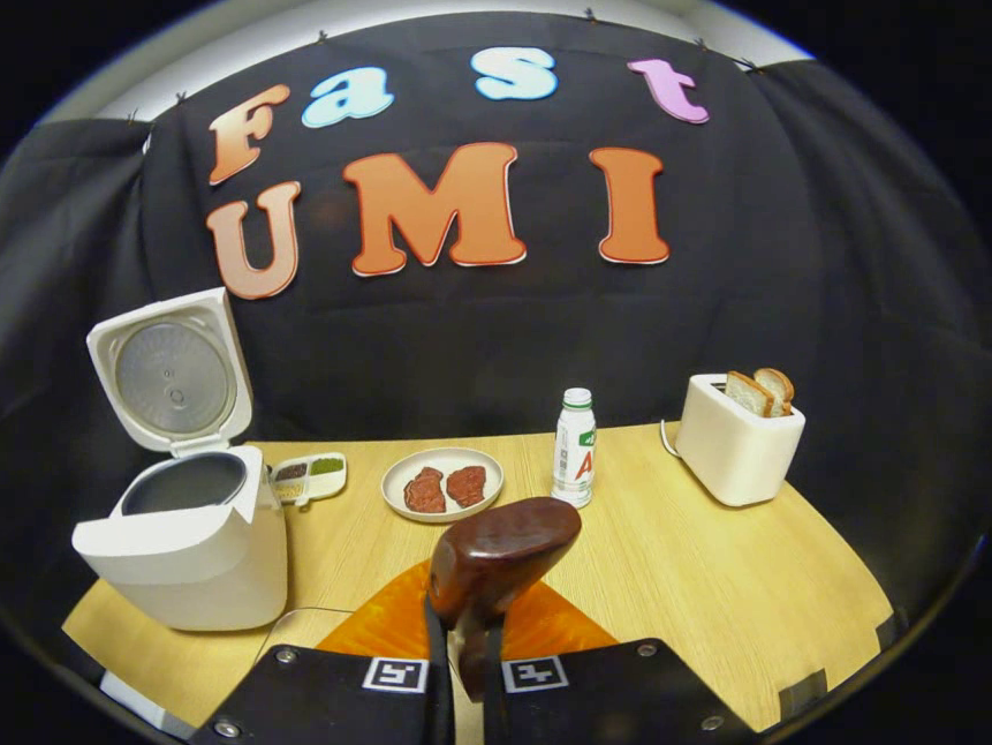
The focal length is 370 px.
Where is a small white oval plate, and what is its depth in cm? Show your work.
Pixel: (444, 458)
Endpoints: (381, 485), (501, 485)
Span in pixels = 501 − 381 = 120 px
Physical span ≈ 20.3 cm
Depth = focal length × physical span / span in pixels = 370 × 20.3 / 120 = 62.6 cm
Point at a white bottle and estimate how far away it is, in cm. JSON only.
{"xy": [573, 472], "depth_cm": 49.4}
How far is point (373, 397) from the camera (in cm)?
86.7
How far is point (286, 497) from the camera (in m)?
0.595
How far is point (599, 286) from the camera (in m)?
0.703
